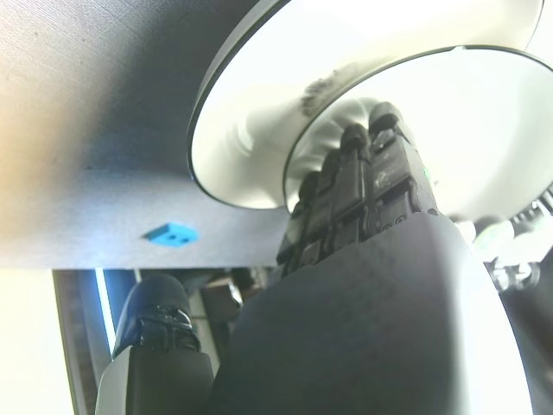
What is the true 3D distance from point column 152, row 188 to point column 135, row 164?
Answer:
About 1 inch.
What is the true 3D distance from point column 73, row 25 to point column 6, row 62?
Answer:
About 1 inch.
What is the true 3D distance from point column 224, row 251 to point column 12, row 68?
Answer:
About 12 inches.
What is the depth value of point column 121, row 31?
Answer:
About 4 inches from the camera.
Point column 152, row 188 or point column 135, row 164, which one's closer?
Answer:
Point column 135, row 164, by the look of it.
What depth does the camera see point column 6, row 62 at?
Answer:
3 inches.
